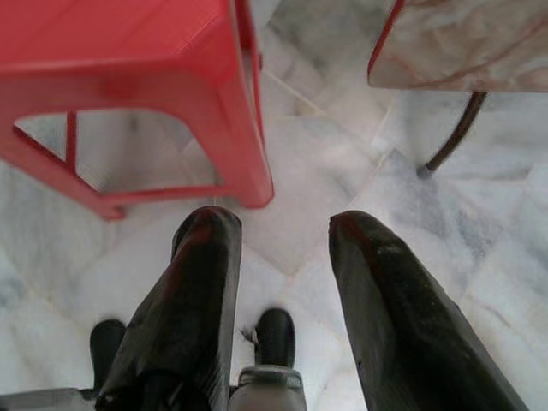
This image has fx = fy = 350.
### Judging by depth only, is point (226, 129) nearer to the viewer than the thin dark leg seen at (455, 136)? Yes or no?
Yes

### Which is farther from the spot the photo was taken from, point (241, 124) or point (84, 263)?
Point (84, 263)

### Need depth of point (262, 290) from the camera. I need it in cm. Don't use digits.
Sixty-three centimetres

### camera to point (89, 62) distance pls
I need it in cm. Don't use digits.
Twenty-four centimetres

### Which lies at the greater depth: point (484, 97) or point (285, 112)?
Point (285, 112)

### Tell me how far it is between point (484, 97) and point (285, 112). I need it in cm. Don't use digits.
Thirty-four centimetres

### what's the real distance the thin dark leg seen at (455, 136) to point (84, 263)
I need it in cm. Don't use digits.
Seventy centimetres

